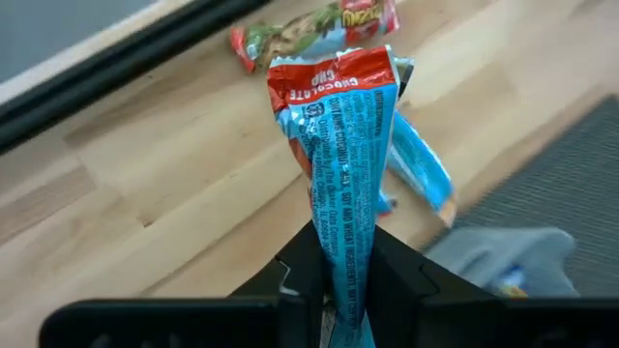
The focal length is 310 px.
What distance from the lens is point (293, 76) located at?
0.246 ft

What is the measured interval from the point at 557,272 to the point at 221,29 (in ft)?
1.07

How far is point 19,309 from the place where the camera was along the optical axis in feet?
0.71

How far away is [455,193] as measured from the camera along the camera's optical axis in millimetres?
271

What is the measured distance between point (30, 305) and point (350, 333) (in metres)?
0.25

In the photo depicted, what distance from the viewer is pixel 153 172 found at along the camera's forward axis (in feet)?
0.76

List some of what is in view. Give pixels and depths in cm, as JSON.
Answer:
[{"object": "blue granola bar", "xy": [345, 165], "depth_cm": 7.4}]

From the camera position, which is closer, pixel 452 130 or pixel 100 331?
pixel 100 331

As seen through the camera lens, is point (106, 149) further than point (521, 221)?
No

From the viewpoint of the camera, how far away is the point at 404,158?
242 mm

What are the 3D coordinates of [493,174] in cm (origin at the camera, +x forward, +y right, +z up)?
(27.8, 16.2, 0.2)

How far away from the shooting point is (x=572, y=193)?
11.36 inches

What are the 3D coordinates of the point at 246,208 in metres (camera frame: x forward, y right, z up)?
(0.243, -0.051, -0.024)

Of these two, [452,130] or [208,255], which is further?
[452,130]

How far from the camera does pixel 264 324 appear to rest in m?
0.04

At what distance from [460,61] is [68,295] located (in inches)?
14.30

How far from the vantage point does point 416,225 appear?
265mm

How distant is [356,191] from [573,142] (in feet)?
1.05
